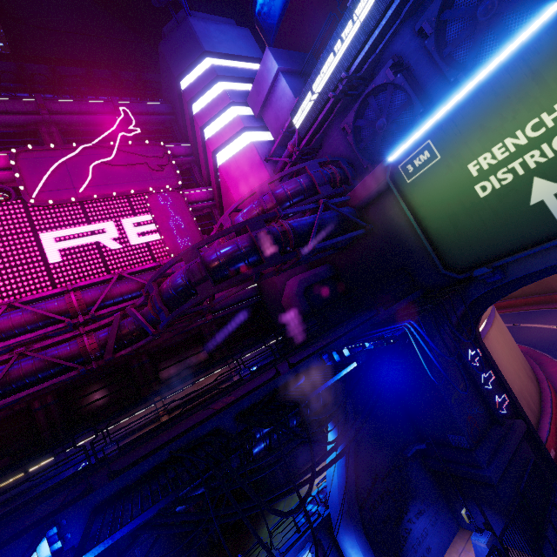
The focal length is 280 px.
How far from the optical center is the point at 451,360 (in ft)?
50.1

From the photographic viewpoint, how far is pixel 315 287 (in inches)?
661

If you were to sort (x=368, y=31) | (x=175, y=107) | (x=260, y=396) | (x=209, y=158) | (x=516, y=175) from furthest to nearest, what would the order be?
(x=175, y=107) → (x=209, y=158) → (x=368, y=31) → (x=516, y=175) → (x=260, y=396)

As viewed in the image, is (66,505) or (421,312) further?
(421,312)

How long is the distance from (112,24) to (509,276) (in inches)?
2475

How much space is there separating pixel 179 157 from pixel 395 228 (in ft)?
65.7

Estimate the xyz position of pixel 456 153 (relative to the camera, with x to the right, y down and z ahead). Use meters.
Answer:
(6.35, -4.46, 9.94)

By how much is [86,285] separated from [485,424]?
23.0 metres

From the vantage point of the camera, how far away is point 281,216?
39.6 feet

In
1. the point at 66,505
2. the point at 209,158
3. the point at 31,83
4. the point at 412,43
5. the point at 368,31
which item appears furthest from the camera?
the point at 31,83

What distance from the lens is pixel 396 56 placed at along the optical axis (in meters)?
13.2

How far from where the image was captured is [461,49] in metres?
11.4

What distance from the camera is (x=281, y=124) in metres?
20.0

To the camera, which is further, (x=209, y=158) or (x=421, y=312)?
(x=209, y=158)

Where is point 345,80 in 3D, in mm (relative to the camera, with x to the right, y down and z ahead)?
(3395, -10098, 14203)

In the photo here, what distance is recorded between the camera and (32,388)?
1303 centimetres

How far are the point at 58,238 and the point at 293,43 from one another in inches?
1014

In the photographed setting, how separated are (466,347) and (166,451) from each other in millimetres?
16559

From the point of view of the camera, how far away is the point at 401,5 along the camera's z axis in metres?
12.3

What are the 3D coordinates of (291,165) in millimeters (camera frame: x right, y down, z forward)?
(1010, -8442, 20859)

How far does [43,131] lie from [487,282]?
29560 millimetres

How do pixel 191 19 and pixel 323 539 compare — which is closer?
pixel 323 539

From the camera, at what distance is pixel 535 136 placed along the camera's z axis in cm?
822
